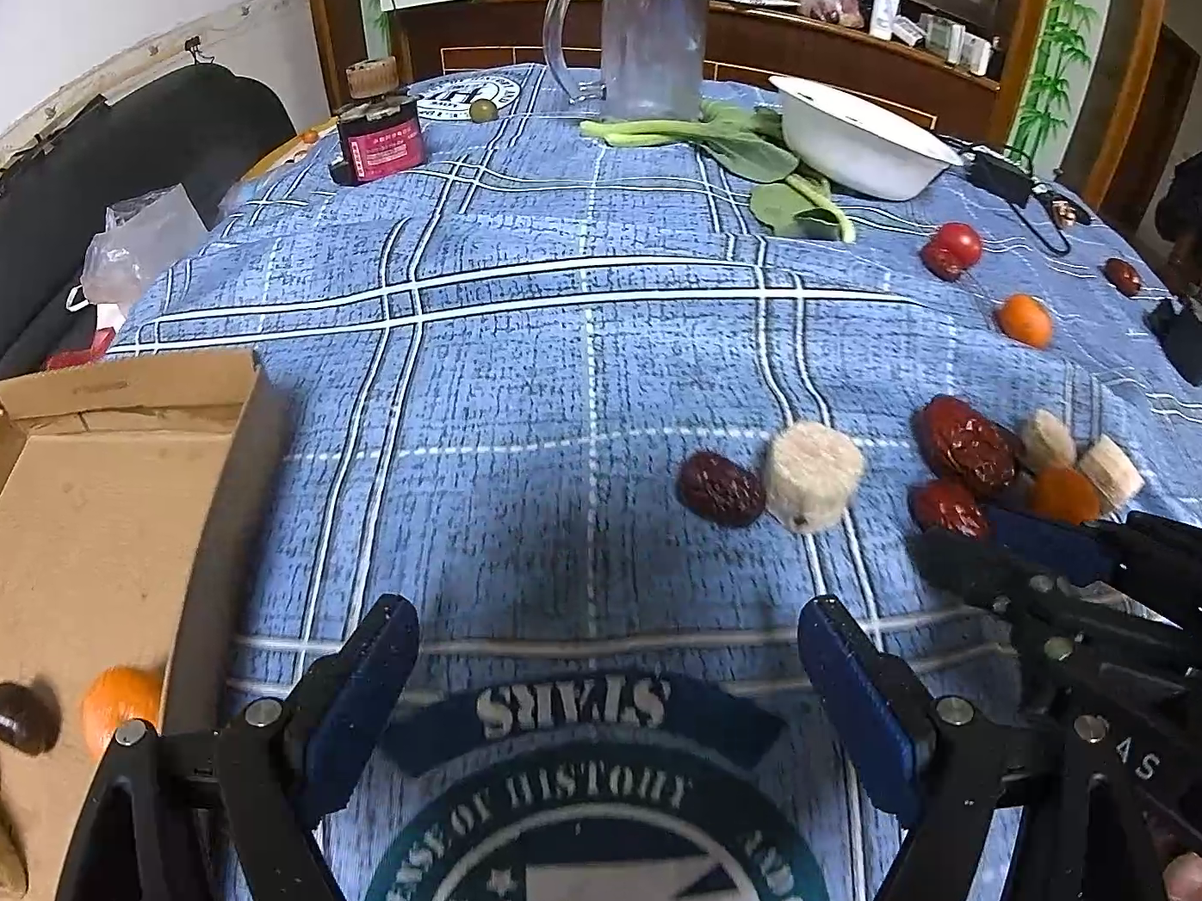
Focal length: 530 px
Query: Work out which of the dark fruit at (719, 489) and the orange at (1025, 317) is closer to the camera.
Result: The dark fruit.
